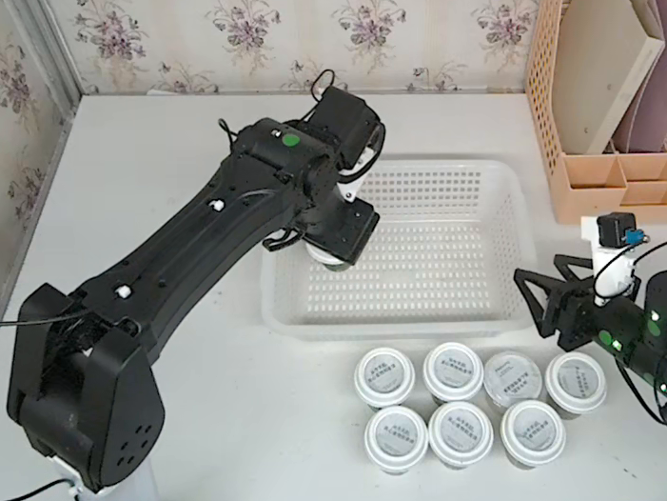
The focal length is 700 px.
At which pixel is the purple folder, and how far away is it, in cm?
(647, 118), 105.4 cm
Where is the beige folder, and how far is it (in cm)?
(610, 17), 95.9 cm
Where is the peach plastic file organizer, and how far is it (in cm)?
(643, 65), 90.1 cm
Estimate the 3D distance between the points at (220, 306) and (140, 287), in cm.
50.6
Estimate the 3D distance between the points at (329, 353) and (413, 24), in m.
0.56
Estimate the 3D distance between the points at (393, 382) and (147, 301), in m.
0.43
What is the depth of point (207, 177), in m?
0.56
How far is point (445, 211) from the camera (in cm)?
104.6
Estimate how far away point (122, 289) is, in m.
0.48
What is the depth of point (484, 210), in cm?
104.0
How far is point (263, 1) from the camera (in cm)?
114.1
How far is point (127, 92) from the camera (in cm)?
125.2
